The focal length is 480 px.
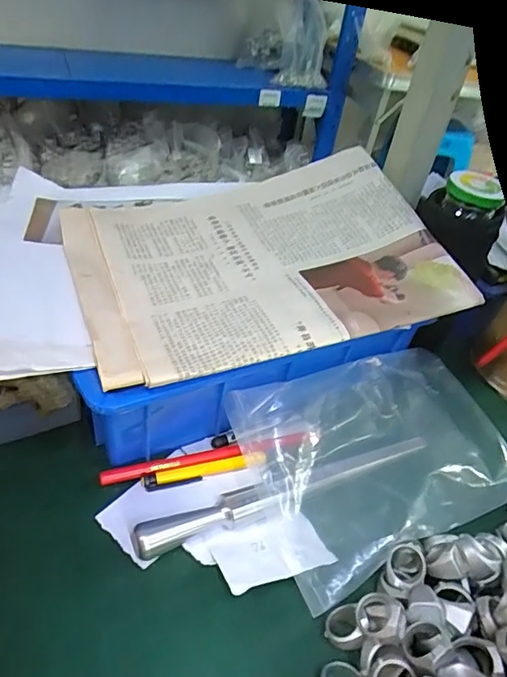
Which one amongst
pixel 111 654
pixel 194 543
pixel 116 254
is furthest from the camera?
pixel 116 254

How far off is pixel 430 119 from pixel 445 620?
1.162ft

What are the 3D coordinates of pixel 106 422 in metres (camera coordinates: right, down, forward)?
(-0.108, 0.062, 0.354)

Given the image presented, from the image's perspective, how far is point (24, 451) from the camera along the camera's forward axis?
34.5 cm

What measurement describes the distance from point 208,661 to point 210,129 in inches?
63.22

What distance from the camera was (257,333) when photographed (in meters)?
0.314

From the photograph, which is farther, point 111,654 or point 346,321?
point 346,321

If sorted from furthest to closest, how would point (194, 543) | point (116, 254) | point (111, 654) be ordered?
point (116, 254) > point (194, 543) > point (111, 654)

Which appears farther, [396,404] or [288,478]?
[396,404]

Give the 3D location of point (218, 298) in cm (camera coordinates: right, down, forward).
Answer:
(-2.4, -2.8, 33.7)

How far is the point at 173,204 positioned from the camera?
0.426 meters

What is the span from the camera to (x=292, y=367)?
0.351 metres

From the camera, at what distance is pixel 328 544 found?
1.019 ft

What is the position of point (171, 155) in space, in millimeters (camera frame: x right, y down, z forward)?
(-271, -605, 1604)

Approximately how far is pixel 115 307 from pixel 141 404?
73 millimetres

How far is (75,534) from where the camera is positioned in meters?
0.310

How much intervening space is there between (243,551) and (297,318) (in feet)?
0.503

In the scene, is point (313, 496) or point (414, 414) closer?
point (313, 496)

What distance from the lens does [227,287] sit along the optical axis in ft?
1.140

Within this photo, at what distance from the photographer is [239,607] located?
28.8 centimetres

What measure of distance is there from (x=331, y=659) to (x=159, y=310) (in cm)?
23.2

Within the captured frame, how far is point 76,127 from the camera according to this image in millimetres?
1676
